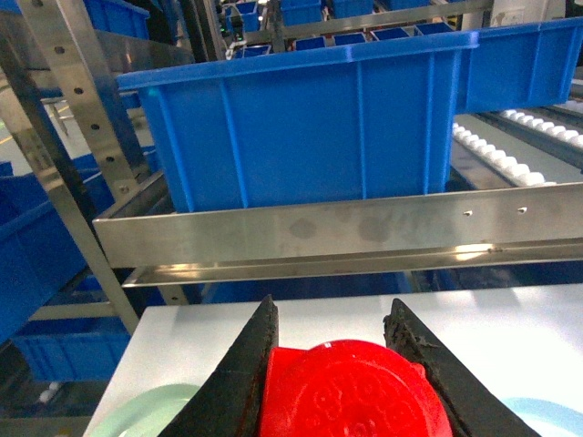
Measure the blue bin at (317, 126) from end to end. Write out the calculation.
True size ≈ 29.4 cm
Edges: (156, 145), (453, 111)
Size in the image = sqrt((453 - 156)^2 + (145 - 111)^2) = 299 px
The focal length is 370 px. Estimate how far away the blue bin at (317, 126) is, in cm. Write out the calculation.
Distance from the camera = focal length * true size / size in the image = 370 * 29.4 / 299 = 36.4 cm
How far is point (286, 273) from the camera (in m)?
0.442
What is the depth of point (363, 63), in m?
0.321
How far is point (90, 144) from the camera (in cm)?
49.6
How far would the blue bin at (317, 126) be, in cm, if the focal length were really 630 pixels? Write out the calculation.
Distance from the camera = focal length * true size / size in the image = 630 * 29.4 / 299 = 61.9 cm
